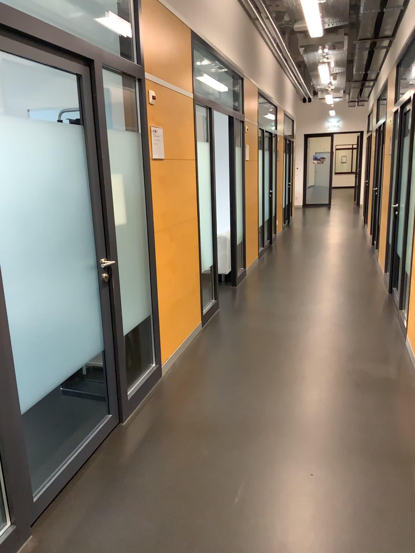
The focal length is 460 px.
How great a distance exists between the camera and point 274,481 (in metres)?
2.23

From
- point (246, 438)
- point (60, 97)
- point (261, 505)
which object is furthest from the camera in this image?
point (60, 97)

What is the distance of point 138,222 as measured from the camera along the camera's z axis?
301cm

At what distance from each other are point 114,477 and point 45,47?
6.75 ft

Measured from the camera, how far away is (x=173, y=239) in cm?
365

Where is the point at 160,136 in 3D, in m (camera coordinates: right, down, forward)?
(-0.34, -0.97, 3.33)

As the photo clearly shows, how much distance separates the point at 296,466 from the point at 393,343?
1.89 m

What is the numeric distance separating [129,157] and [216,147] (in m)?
1.97

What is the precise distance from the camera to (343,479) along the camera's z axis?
224cm

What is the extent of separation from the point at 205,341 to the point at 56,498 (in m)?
2.06

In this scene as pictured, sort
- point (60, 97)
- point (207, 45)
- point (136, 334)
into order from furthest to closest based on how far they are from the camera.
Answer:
point (207, 45), point (60, 97), point (136, 334)

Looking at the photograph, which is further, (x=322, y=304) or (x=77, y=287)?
(x=322, y=304)

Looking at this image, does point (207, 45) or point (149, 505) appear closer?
point (149, 505)

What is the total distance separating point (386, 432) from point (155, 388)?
1.52 metres

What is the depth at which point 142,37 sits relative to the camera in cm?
294

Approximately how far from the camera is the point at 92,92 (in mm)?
2346

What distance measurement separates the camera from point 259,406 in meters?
2.95

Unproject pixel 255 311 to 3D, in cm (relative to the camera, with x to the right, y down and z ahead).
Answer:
(50, 42, 477)

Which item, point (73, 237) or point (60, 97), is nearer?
point (73, 237)

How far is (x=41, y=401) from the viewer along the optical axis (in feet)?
9.85

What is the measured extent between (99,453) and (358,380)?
1.83 m

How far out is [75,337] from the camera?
7.78 feet

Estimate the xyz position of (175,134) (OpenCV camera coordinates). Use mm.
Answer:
(-248, -1073, 3609)
